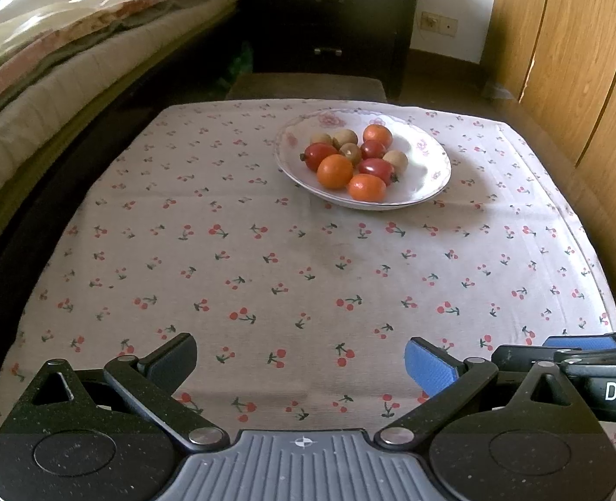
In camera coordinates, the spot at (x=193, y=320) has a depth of 228 mm.
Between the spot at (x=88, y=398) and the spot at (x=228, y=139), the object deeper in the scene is the spot at (x=228, y=139).
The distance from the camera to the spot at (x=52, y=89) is 234 mm.
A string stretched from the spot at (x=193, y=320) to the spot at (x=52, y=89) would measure 294 mm.
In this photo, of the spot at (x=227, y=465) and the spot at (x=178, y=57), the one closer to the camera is the spot at (x=227, y=465).
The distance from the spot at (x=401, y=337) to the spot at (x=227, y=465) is 196 mm.
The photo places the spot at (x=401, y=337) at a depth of 226 mm.
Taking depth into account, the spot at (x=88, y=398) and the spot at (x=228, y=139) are 378 mm apart.
